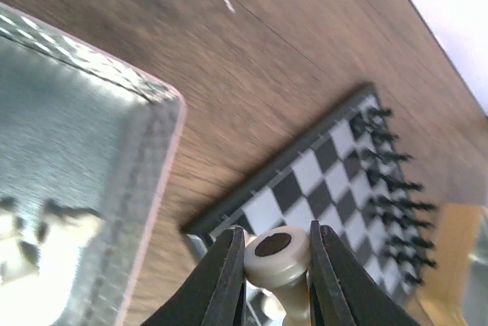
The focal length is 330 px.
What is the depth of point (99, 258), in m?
0.201
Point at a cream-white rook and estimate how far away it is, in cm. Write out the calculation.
Position in the image: (276, 257)
Edges: (246, 275), (305, 275)
Size in pixels = 305 - 246 = 59 px
Physical size ≈ 1.6 cm
Distance = focal length * physical size / size in pixels = 330 * 1.6 / 59 = 8.9 cm
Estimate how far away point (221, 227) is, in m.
0.247
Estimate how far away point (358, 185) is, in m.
0.369
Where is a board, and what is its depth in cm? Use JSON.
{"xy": [329, 177], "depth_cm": 33.6}
